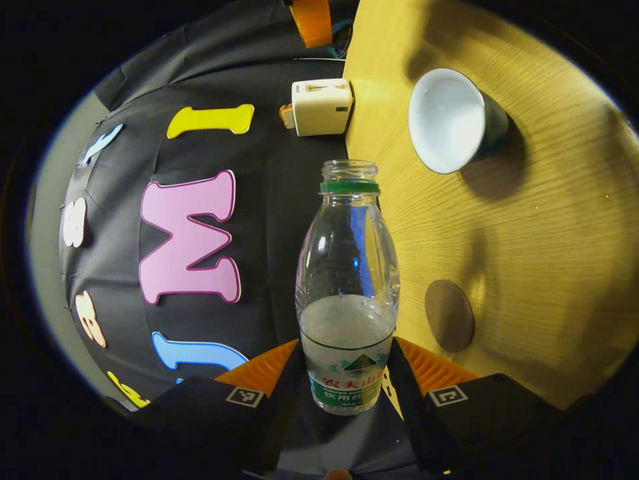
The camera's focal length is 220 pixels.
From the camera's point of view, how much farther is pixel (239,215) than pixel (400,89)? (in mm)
314

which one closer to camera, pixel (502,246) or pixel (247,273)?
pixel (502,246)

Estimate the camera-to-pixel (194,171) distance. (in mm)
492

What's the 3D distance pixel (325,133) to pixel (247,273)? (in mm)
495

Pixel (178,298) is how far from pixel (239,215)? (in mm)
283

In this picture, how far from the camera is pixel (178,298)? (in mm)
423

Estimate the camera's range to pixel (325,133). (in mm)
571

